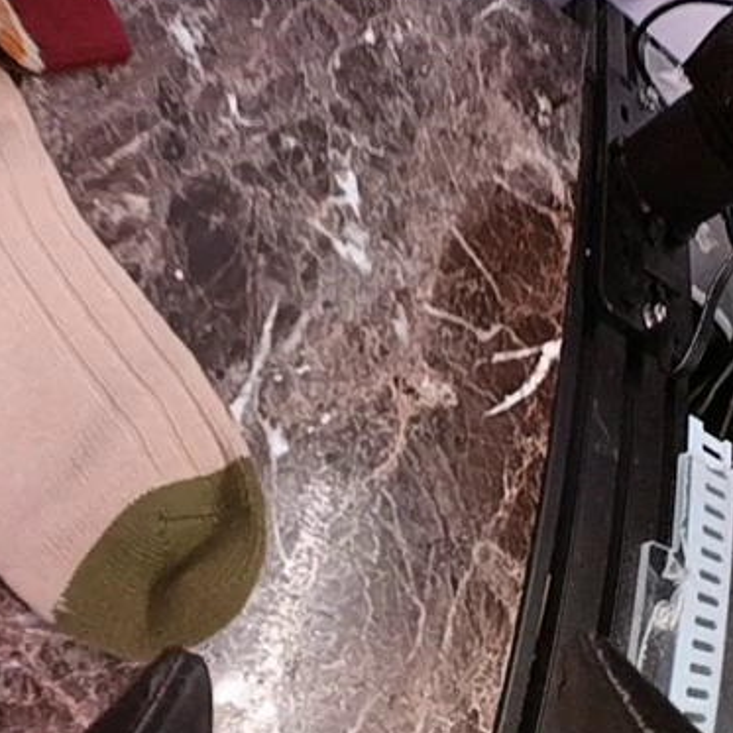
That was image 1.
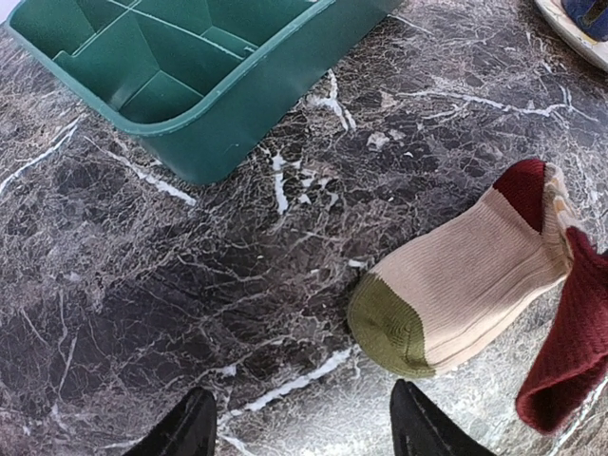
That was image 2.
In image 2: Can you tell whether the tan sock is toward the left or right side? right
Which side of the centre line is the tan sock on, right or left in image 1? left
